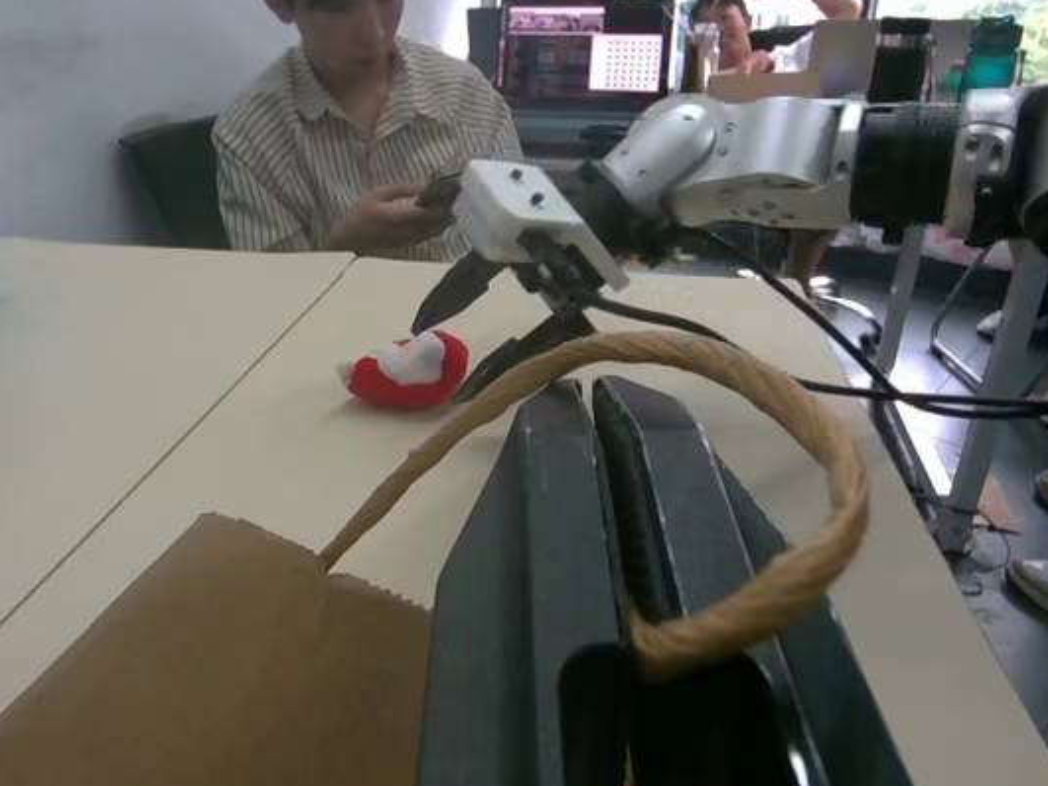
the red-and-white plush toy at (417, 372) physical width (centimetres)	4.4
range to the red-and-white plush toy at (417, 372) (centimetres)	48.3
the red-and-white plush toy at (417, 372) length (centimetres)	7.8
